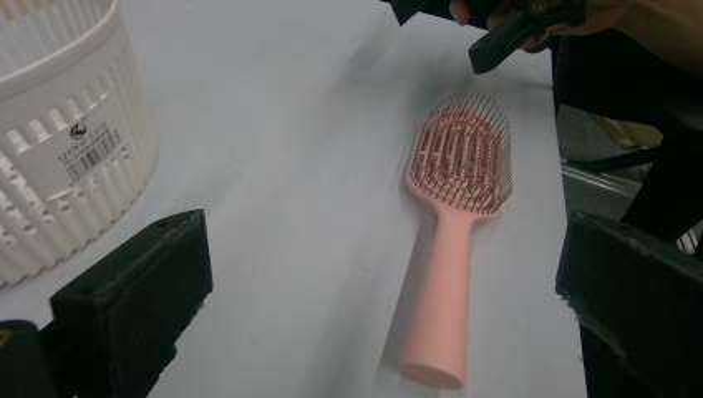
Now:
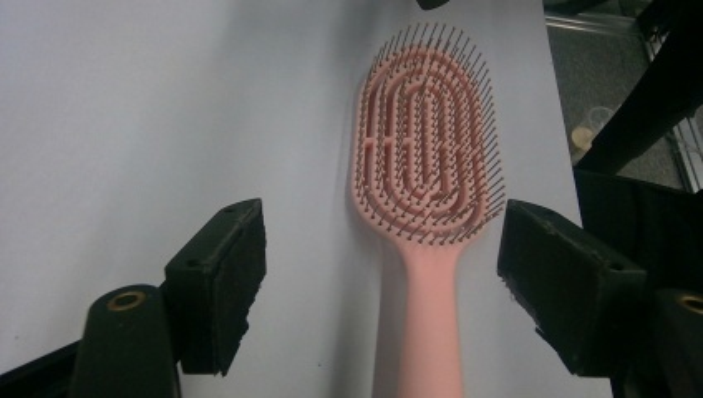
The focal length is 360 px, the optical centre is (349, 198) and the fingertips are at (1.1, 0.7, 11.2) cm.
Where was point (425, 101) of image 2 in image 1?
[464, 139]
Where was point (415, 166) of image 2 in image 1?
[452, 171]
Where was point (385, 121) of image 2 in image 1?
[435, 144]
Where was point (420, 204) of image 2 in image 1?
[452, 189]
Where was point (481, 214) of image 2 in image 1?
[495, 204]
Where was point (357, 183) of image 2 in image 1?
[410, 171]
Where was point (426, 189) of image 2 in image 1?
[458, 183]
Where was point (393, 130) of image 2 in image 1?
[440, 149]
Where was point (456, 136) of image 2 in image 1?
[483, 162]
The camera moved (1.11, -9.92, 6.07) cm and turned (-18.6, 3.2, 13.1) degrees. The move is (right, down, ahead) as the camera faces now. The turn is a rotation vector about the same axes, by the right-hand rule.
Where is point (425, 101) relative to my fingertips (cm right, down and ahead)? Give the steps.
In image 1: (464, 139)
Lens distortion: small
With the camera's turn undone = (464, 139) rotated by (18.6, -3.2, -13.1) degrees = (423, -16)
Shift in y = -16 - 101 = -117 px
Pixels from centre = -16 - 198 = -214 px
Depth = (focal length * move down - pixels from centre * move ahead) / shift = (360 * (-9.92) - (-214) * 6.07) / (-117) = (-3571.2 - (-1298.98)) / (-117) = -2272.22 / (-117) = 19.4 cm
Right of the camera = (x - centre x) * depth / focal length = (425 - 349) * 19.4 / 360 = 4.1 cm
Down from the camera = (y - centre y) * depth / focal length = (101 - 198) * 19.4 / 360 = -5.2 cm
Offset = (right, down, depth) - fingertips = (4.1, -5.2, 19.4) - (1.1, 0.7, 11.2) = (3.0, -5.9, 8.2) cm
Is that point where the fingertips would close? no
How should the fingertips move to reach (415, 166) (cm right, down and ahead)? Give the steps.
In image 1: (452, 171)
Lens distortion: small
With the camera's turn undone = (452, 171) rotated by (18.6, -3.2, -13.1) degrees = (415, 25)
Shift in y = 25 - 166 = -141 px
Pixels from centre = 25 - 198 = -173 px
Depth = (focal length * move down - pixels from centre * move ahead) / shift = (360 * (-9.92) - (-173) * 6.07) / (-141) = (-3571.2 - (-1050.11)) / (-141) = -2521.09 / (-141) = 17.9 cm
Right of the camera = (x - centre x) * depth / focal length = (415 - 349) * 17.9 / 360 = 3.3 cm
Down from the camera = (y - centre y) * depth / focal length = (166 - 198) * 17.9 / 360 = -1.6 cm
Offset = (right, down, depth) - fingertips = (3.3, -1.6, 17.9) - (1.1, 0.7, 11.2) = (2.2, -2.3, 6.7) cm
Is that point where the fingertips would close? no
